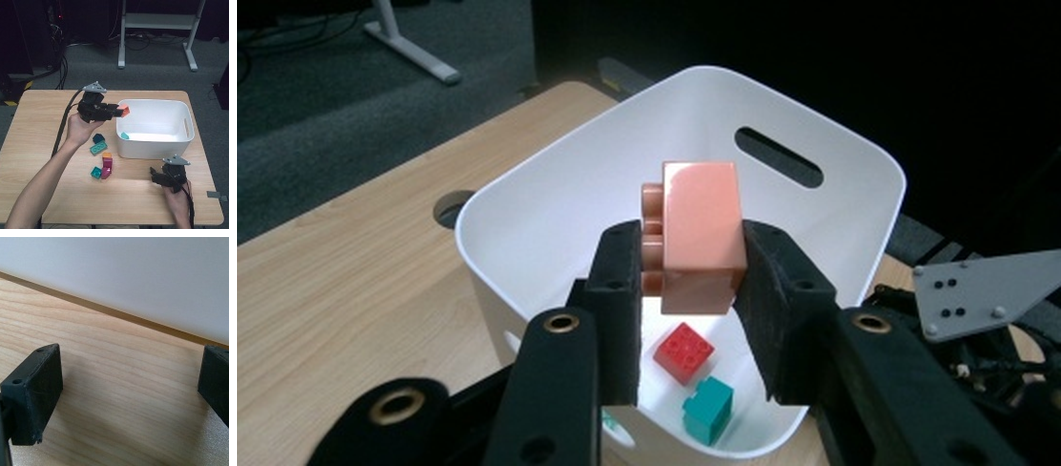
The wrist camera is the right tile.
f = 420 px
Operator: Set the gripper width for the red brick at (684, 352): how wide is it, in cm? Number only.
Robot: 3.4
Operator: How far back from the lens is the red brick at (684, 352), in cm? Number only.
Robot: 30.2
